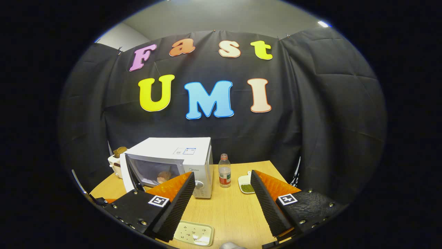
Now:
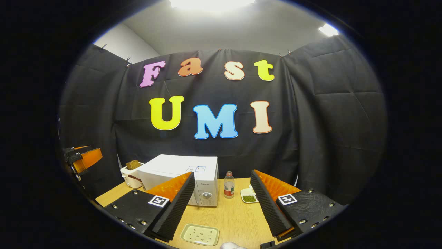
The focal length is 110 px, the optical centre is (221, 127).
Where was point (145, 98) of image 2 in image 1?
[134, 81]
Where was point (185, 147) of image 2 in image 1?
[175, 128]
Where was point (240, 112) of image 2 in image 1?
[236, 89]
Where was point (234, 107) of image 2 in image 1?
[229, 84]
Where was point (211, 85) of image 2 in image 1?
[204, 62]
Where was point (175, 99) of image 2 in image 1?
[165, 78]
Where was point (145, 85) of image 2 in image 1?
[135, 68]
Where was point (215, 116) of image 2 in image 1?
[209, 93]
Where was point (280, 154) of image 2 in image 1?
[280, 136]
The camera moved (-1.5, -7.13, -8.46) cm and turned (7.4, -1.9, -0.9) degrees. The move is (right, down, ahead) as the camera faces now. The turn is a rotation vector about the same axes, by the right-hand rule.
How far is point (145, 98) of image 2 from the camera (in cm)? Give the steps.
Match in image 1: (134, 81)
Lens distortion: too large to triangulate
Estimated depth: about 80.9 cm
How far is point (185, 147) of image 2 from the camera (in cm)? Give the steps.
Match in image 1: (175, 128)
Lens distortion: small
Without the rotation = (175, 128) rotated by (-7.4, 1.9, 0.9) degrees = (179, 142)
Disparity in x = 179 - 185 = -6 px, too small to triangulate
Estimated depth: about 85.6 cm
